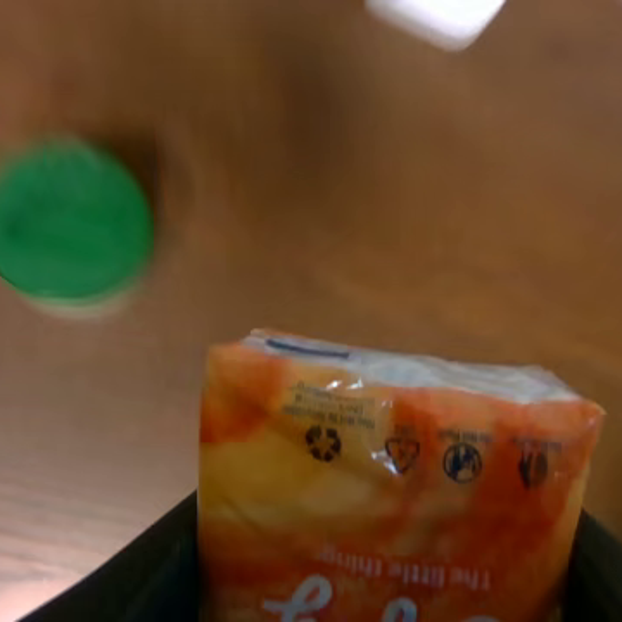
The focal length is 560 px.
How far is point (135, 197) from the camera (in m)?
0.228
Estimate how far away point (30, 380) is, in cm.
28.3
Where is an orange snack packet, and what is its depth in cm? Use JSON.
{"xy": [393, 484], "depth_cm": 6.6}
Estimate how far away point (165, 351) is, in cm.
30.9
